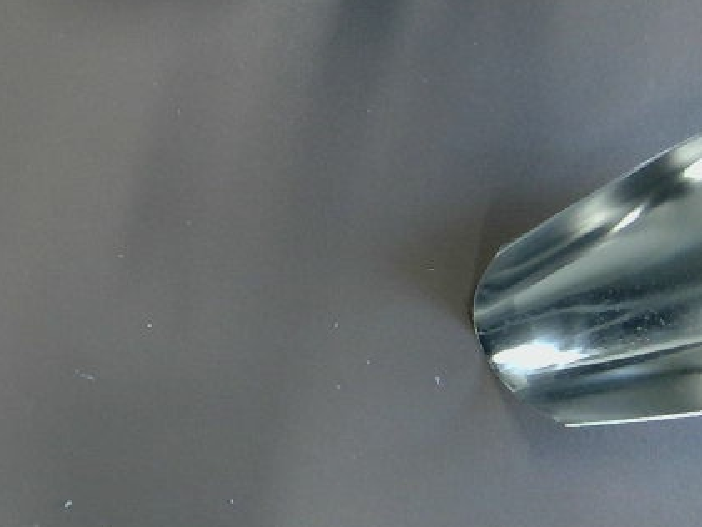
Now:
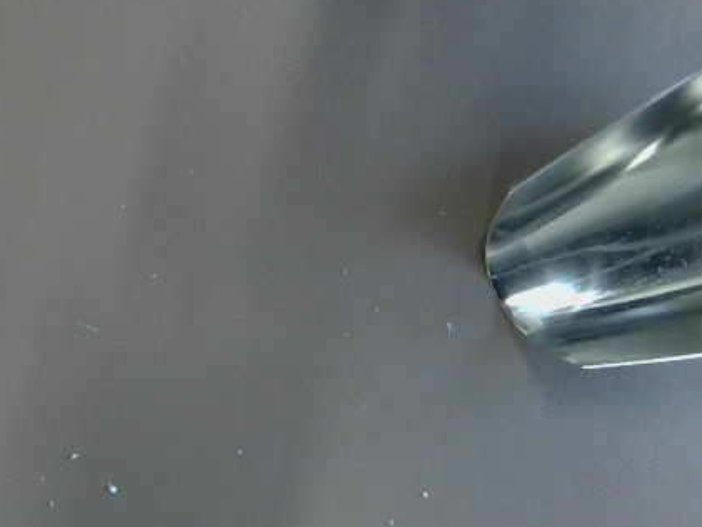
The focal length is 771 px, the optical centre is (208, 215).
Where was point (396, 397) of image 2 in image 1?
[385, 450]
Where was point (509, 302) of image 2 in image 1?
[496, 359]
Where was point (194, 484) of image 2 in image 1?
out of view
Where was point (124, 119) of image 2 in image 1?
[122, 170]
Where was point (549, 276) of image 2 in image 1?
[534, 333]
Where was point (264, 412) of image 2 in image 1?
[256, 463]
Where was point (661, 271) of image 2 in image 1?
[640, 331]
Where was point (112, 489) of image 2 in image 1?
out of view
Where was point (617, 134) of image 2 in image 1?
[603, 198]
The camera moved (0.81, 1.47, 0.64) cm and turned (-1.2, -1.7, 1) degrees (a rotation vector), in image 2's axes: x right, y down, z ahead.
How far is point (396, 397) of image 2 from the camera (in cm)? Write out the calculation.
Match in image 1: (385, 450)
Lens distortion: small
Corrected for the turn = (385, 450) rotated by (1.2, 1.7, -1) degrees = (412, 431)
Disparity in y = 431 - 397 = 34 px
Pixels from centre = 431 - 215 = 216 px
Depth = (focal length · move down - pixels from centre · move ahead) / disparity = (771 · 1.47 - 216 · 0.64) / 34 = (1133.37 - 138.24) / 34 = 995.13 / 34 = 29.3 cm
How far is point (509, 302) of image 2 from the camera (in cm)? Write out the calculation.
Match in image 1: (496, 359)
Lens distortion: small
Corrected for the turn = (496, 359) rotated by (1.2, 1.7, -1) degrees = (524, 339)
Disparity in y = 339 - 302 = 37 px
Pixels from centre = 339 - 215 = 124 px
Depth = (focal length · move down - pixels from centre · move ahead) / disparity = (771 · 1.47 - 124 · 0.64) / 37 = (1133.37 - 79.36) / 37 = 1054.01 / 37 = 28.5 cm
